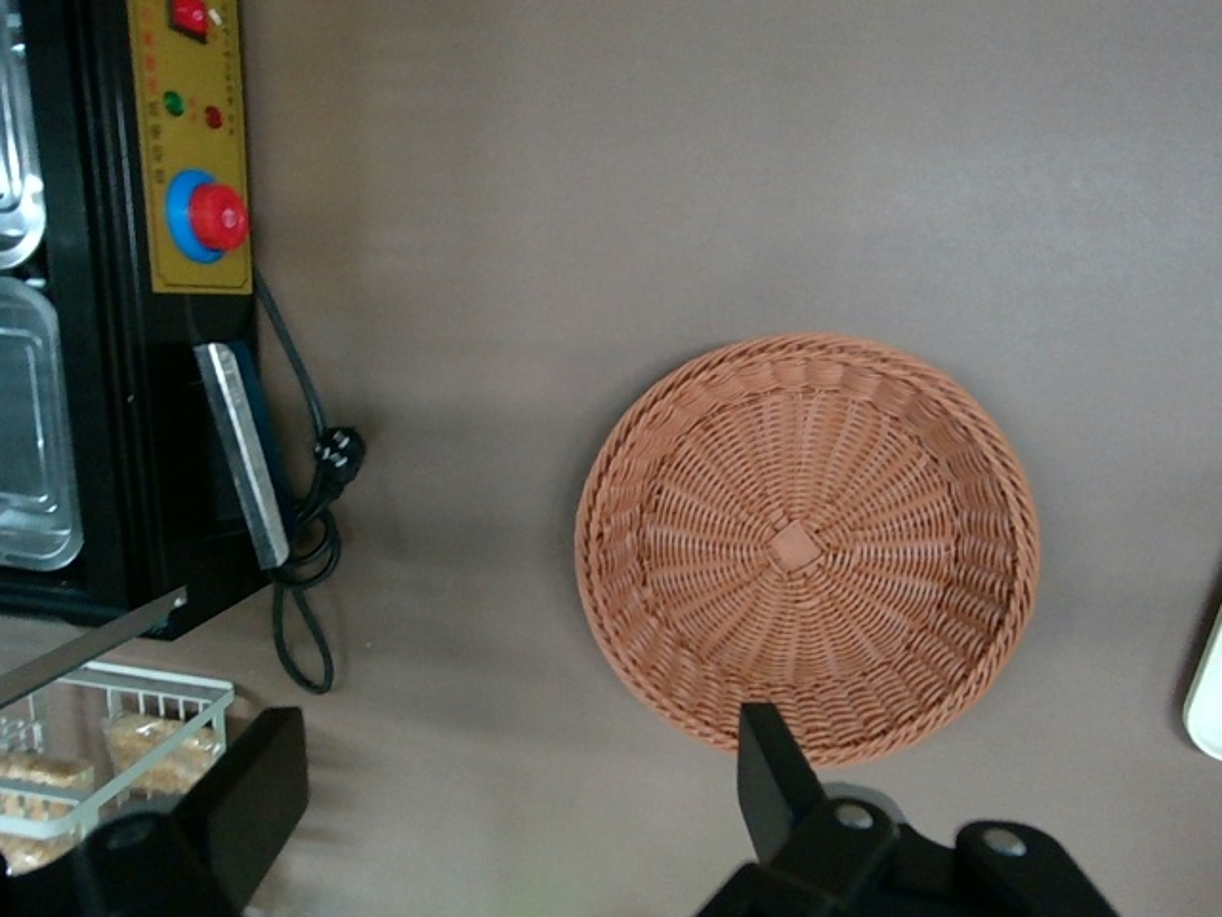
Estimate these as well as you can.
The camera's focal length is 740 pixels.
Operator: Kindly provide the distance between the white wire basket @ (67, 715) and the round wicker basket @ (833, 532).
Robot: 69.7cm or so.
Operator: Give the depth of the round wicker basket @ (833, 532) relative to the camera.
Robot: Depth: 51.0cm.
